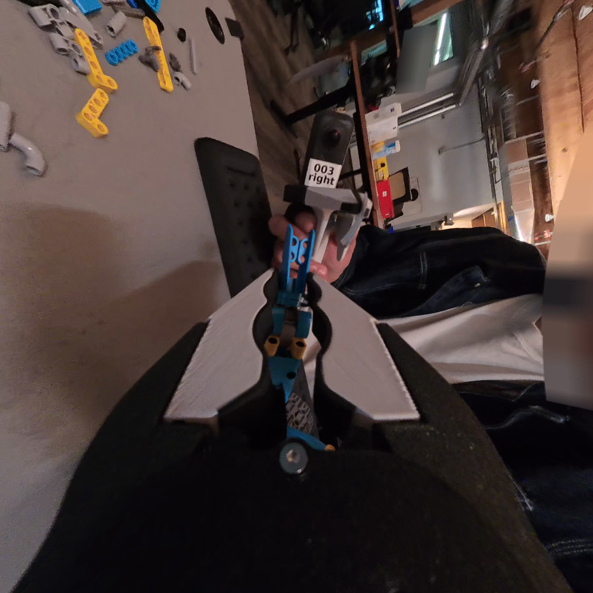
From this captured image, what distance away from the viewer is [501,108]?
4.161 metres

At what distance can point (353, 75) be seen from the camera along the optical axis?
1843 mm

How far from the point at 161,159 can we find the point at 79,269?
0.125 m

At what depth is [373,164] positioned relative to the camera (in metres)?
2.209

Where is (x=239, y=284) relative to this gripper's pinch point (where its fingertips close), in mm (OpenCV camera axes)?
(-65, 1, 130)

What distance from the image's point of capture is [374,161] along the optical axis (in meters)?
2.207

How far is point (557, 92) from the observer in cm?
347.5

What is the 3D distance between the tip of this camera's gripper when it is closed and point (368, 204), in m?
0.081

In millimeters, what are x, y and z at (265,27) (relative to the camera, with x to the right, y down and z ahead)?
(-289, -2477, 2295)

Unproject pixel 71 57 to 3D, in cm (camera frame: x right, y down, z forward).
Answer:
(-14.8, -15.7, 16.4)

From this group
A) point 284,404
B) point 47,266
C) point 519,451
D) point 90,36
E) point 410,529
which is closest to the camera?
point 410,529

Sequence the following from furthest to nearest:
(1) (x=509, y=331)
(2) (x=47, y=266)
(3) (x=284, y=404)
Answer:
1. (1) (x=509, y=331)
2. (2) (x=47, y=266)
3. (3) (x=284, y=404)

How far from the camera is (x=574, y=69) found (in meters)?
3.370

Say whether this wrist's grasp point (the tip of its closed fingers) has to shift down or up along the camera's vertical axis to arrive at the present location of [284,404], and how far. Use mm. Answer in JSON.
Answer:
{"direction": "down", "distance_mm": 66}

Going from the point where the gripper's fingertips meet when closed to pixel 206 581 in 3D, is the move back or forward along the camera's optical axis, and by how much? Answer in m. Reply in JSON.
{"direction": "back", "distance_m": 0.115}

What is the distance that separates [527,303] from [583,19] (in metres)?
5.506

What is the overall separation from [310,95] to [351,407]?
445.2cm

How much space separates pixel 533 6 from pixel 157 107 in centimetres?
620.6

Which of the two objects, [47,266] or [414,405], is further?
[47,266]

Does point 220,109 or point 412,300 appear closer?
point 220,109

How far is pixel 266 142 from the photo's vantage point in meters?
2.034

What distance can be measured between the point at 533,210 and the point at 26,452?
5797 millimetres

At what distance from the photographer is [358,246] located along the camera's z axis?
1.620 ft

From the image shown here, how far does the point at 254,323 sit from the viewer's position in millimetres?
94

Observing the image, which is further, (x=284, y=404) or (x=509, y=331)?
(x=509, y=331)

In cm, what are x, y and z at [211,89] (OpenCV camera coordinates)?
(-10.3, -25.0, 30.0)

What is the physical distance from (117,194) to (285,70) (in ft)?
11.140
